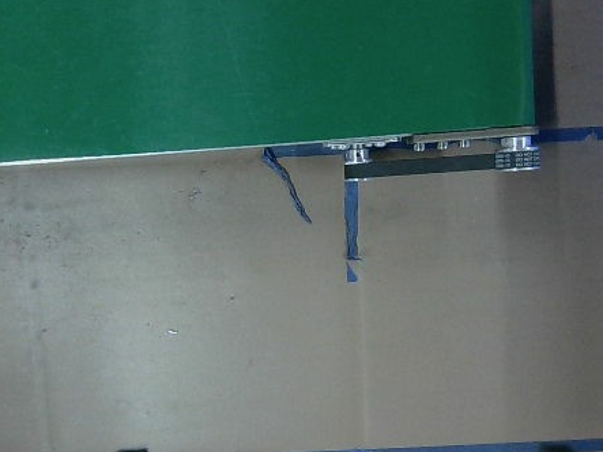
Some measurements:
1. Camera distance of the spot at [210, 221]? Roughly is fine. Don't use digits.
four hundred seventy-five millimetres
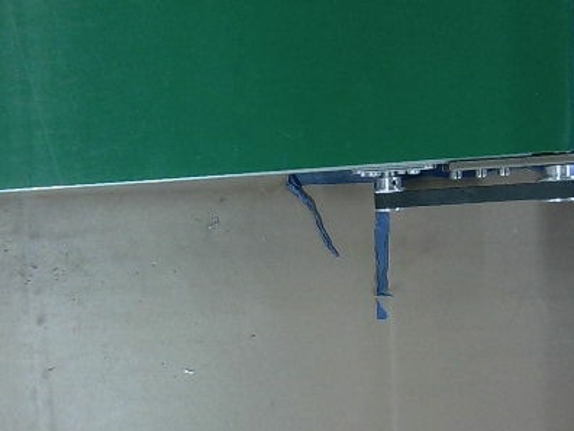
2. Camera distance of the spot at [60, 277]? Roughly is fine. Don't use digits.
four hundred eighty millimetres
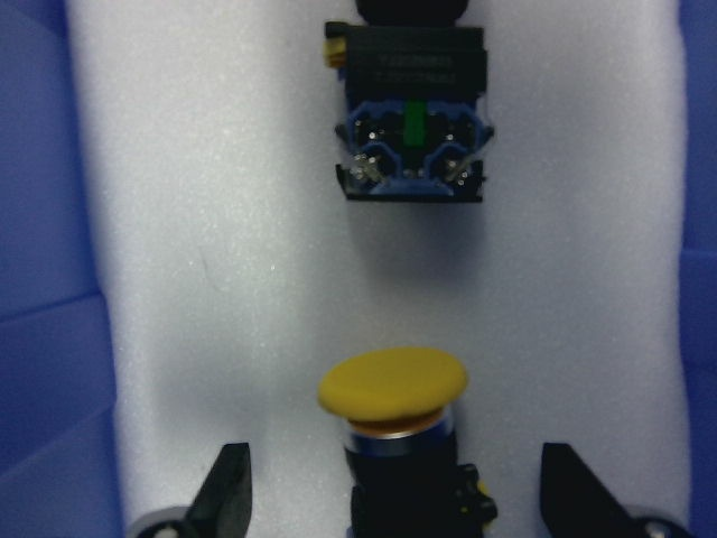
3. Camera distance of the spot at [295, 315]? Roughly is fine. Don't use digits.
one hundred fifty-three millimetres
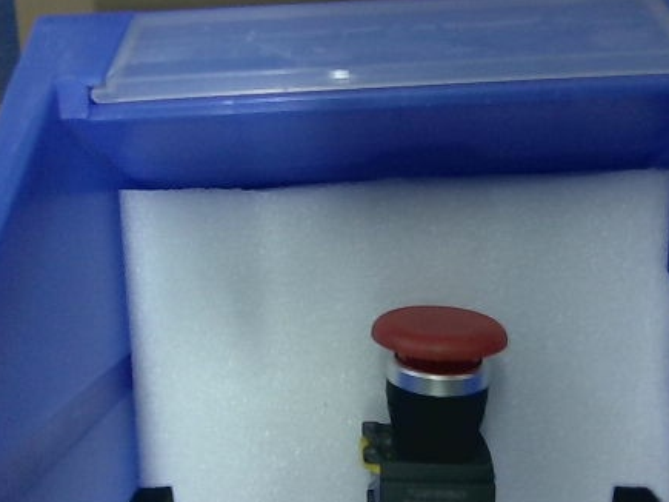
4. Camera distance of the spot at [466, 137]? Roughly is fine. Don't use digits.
one hundred ninety-eight millimetres
